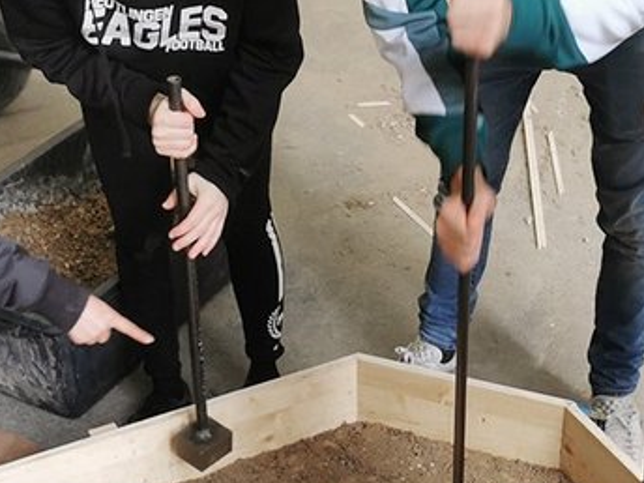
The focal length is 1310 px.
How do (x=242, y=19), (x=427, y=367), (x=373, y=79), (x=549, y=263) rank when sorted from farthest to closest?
1. (x=373, y=79)
2. (x=549, y=263)
3. (x=427, y=367)
4. (x=242, y=19)

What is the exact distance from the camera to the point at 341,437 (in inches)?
94.7

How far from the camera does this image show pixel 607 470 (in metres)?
2.18

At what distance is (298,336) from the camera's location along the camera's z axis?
9.56ft

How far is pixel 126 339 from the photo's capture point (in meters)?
2.67

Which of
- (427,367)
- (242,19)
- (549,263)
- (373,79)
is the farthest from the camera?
(373,79)

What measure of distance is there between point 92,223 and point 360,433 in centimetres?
89

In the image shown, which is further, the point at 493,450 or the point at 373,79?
the point at 373,79

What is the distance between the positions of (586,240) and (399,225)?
0.46 meters

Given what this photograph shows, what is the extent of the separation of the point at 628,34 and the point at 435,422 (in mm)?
825

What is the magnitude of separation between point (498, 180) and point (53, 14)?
0.83 m

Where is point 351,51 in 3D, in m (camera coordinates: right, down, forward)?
(0.09, -0.58, 3.97)

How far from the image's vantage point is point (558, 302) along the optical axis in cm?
300

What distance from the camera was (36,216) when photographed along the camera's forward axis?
2.97m

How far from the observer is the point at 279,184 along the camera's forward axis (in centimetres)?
340

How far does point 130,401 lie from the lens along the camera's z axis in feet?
9.05

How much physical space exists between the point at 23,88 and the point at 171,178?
1.58 metres

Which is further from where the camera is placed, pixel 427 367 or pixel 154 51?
pixel 427 367

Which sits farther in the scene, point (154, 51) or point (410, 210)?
point (410, 210)

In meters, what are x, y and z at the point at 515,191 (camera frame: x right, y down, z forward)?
(0.50, -0.13, 3.35)

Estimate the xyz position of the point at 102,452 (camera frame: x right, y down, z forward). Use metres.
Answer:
(-0.37, 0.36, 2.24)

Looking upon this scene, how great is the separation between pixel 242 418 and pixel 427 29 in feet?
2.62

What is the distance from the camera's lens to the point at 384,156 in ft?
11.5
